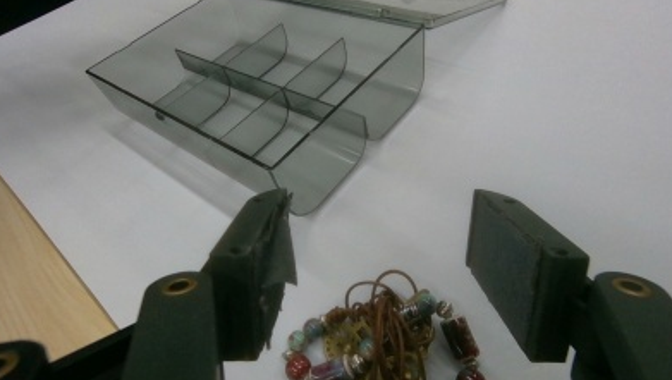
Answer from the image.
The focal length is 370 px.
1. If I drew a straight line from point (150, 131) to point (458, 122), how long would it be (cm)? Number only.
21.3
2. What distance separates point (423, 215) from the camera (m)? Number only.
0.181
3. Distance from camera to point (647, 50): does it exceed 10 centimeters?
Yep.
